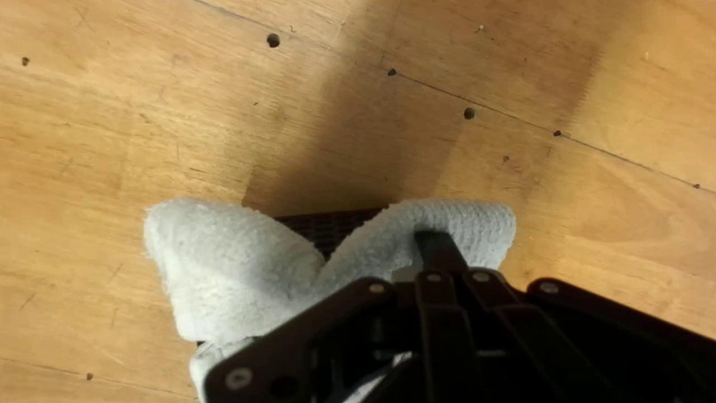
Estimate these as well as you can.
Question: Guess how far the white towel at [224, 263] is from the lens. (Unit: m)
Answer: The camera is 0.166 metres from the white towel at [224, 263].

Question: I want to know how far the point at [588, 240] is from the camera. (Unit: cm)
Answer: 36.3 centimetres or so.

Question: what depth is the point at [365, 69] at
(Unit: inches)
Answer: Around 12.2 inches.

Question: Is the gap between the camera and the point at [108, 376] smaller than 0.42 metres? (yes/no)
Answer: Yes

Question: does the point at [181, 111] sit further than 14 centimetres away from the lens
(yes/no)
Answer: Yes

